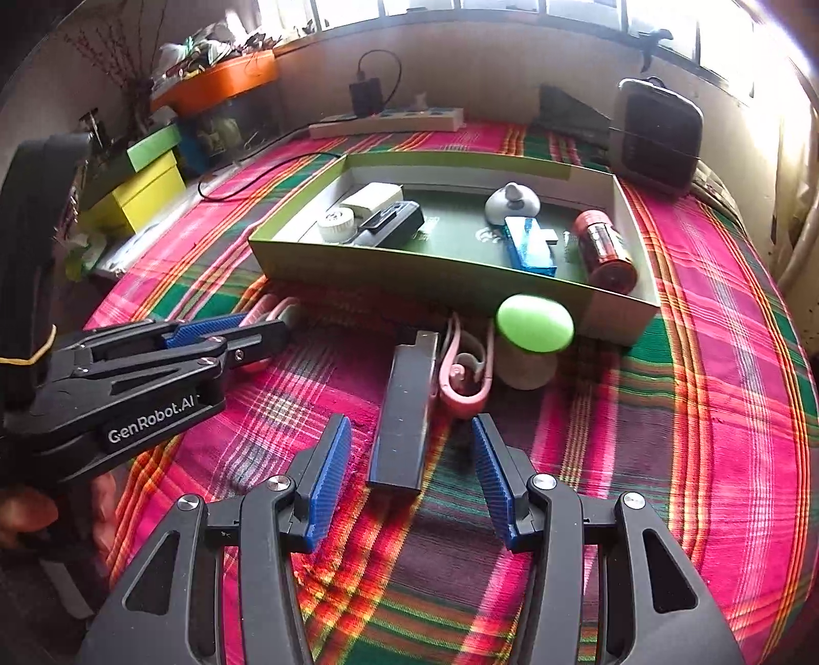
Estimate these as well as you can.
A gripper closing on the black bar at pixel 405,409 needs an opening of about 1.9 cm.
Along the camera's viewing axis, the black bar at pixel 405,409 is 12.7 cm out.
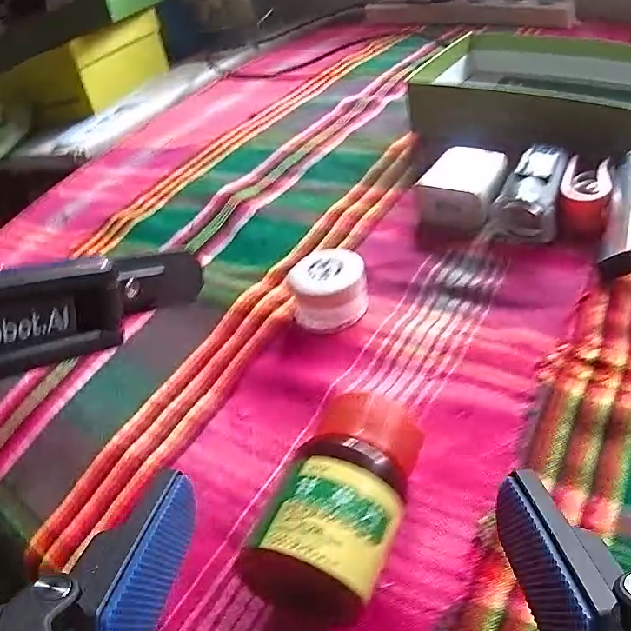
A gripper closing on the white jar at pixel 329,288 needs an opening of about 2.7 cm.
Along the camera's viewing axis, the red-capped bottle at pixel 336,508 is 11.0 cm out.
